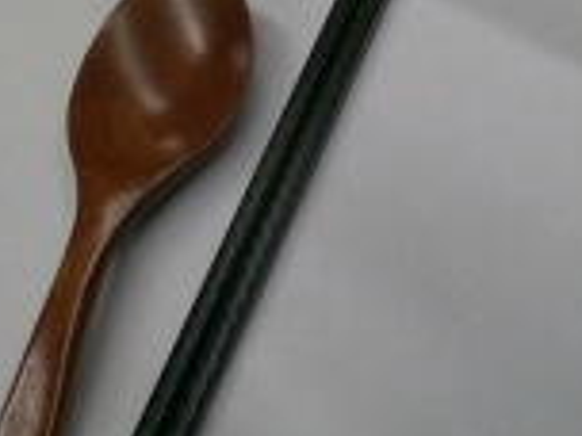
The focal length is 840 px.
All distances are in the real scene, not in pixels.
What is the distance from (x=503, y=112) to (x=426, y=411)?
73 mm

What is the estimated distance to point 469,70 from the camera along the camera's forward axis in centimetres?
19.4

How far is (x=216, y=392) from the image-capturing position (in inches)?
5.98

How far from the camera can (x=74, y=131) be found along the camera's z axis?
0.604ft

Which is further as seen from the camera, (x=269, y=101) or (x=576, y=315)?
(x=269, y=101)

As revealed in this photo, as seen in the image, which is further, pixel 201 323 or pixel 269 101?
pixel 269 101

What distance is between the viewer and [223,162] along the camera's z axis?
18.6cm

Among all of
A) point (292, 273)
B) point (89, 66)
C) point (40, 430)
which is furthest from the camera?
point (89, 66)

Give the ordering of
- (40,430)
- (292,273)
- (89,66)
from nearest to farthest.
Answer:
(40,430), (292,273), (89,66)

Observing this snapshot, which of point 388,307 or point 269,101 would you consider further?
point 269,101

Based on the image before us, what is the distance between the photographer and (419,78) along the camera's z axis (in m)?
0.194

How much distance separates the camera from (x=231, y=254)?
16.8 cm

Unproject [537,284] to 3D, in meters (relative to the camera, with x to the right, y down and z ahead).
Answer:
(0.046, 0.013, 0.156)

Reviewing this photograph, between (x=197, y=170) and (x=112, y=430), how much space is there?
62 mm

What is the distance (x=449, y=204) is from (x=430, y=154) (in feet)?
0.047

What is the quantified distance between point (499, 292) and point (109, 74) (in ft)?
0.326

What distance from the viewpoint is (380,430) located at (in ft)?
0.471

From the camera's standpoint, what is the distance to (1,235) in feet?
0.597

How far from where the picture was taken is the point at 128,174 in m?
0.173

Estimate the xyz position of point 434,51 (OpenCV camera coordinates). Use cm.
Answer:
(3.4, -4.0, 19.9)

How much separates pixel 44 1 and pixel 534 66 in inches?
5.29

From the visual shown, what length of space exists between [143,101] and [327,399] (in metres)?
0.079

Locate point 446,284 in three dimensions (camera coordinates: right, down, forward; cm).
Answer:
(3.0, 1.3, 15.9)
